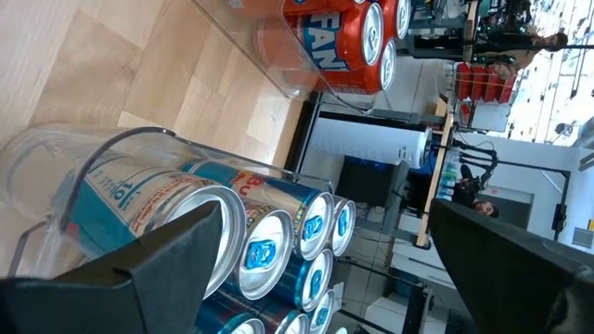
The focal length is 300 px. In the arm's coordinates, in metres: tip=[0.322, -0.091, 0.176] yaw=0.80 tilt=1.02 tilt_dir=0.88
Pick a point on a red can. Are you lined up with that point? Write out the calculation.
Red can: pixel (339, 36)
Where the gripper would land if lowered straight down: (226, 191)
Error right in the picture ≈ 0.191 m
Error up in the picture ≈ 0.085 m
Picture right, in the arm's axes = (cos(yaw), sin(yaw)) = (cos(0.80), sin(0.80)) = (0.697, 0.717)
Picture up, in the arm's axes = (-sin(yaw), cos(yaw)) = (-0.717, 0.697)
Move = error right × picture right + error up × picture up = 0.191 × (0.697, 0.717) + 0.085 × (-0.717, 0.697) = (0.072, 0.196) m
New position = tip + move = (0.322, -0.091) + (0.072, 0.196) = (0.394, 0.105) m
Distance to move = √(0.072² + 0.196²) = 0.209 m
Lined up (within 0.02 m)? 0.209 ≥ 0.02, so no
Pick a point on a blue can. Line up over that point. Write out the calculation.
Blue can: pixel (300, 288)
Where the gripper would land if lowered straight down: (226, 191)
Error right in the picture ≈ 0.076 m
Error up in the picture ≈ -0.105 m
Picture right, in the arm's axes = (cos(yaw), sin(yaw)) = (cos(0.80), sin(0.80)) = (0.697, 0.717)
Picture up, in the arm's axes = (-sin(yaw), cos(yaw)) = (-0.717, 0.697)
Move = error right × picture right + error up × picture up = 0.076 × (0.697, 0.717) + (-0.105) × (-0.717, 0.697) = (0.128, -0.019) m
New position = tip + move = (0.322, -0.091) + (0.128, -0.019) = (0.450, -0.110) m
Distance to move = √(0.128² + (-0.019)²) = 0.129 m
Lined up to begin with (within 0.02 m)? 0.129 ≥ 0.02, so no
